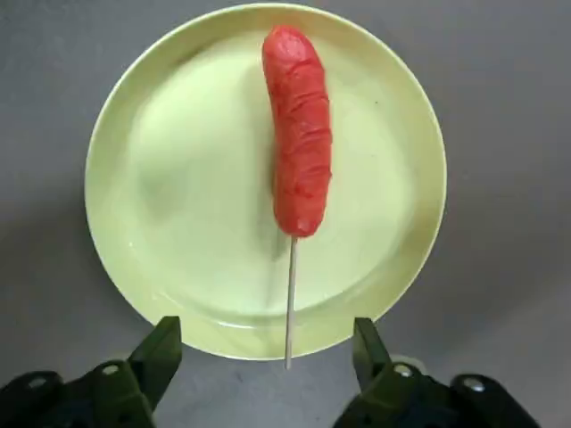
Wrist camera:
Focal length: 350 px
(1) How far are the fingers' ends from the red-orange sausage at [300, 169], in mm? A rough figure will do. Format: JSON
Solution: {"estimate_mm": 75}
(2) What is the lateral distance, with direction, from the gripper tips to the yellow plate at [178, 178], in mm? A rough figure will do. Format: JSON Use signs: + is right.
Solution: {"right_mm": -49}
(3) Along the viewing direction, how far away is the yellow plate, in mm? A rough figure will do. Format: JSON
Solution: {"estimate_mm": 180}
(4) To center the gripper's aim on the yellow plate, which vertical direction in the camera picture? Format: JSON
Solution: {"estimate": "up"}
